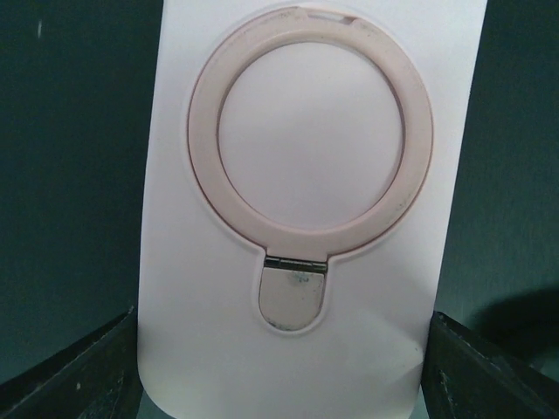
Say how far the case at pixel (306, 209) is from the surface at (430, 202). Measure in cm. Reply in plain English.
Roughly 3.0 cm.
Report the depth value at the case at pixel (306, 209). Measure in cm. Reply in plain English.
Maybe 8.1 cm.
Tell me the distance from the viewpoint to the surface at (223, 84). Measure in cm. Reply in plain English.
About 7.6 cm from the camera.
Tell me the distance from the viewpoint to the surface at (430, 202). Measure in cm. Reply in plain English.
Roughly 8.1 cm from the viewpoint.
